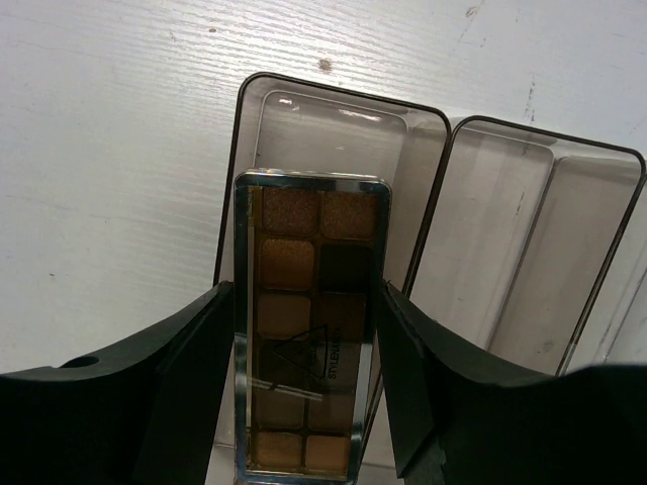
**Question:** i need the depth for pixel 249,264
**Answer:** About 14.8 centimetres

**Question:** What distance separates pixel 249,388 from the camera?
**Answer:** About 15.9 centimetres

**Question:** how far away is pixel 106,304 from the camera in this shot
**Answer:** About 22.5 centimetres

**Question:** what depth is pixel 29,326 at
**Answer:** About 22.8 centimetres

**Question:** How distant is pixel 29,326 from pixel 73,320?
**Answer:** About 2.6 centimetres

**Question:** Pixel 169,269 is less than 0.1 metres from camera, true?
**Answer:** No

